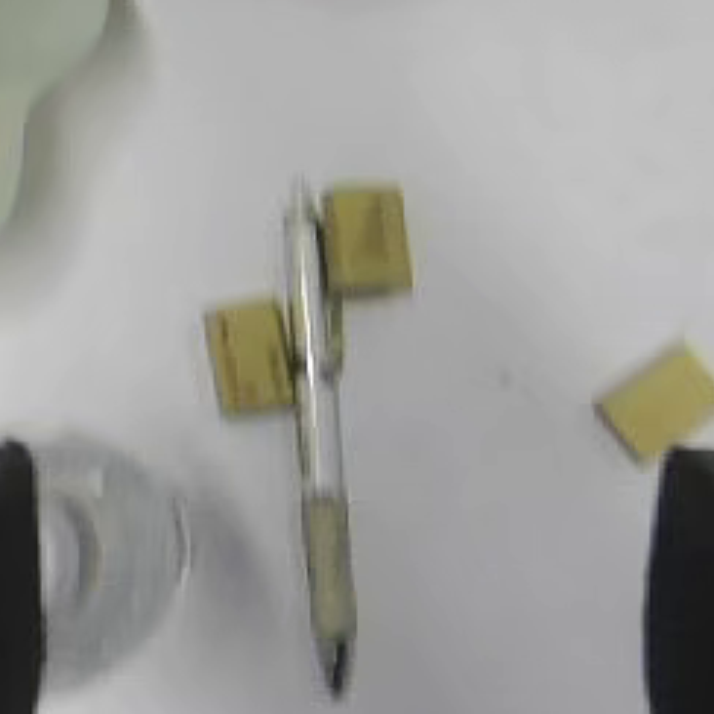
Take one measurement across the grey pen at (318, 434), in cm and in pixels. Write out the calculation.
Real size ≈ 14.1 cm
Edges: (301, 185), (337, 693)
Apparent size = sqrt((337 - 301)^2 + (693 - 185)^2) = 509 px
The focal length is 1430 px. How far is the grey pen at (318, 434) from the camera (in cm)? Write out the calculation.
Distance = focal length * real size / apparent size = 1430 * 14.1 / 509 = 39.6 cm
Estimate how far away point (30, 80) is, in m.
0.391
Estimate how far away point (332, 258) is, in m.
0.409
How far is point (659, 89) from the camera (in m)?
0.437
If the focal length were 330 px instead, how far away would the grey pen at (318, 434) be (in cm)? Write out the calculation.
Distance = focal length * real size / apparent size = 330 * 14.1 / 509 = 9.1 cm
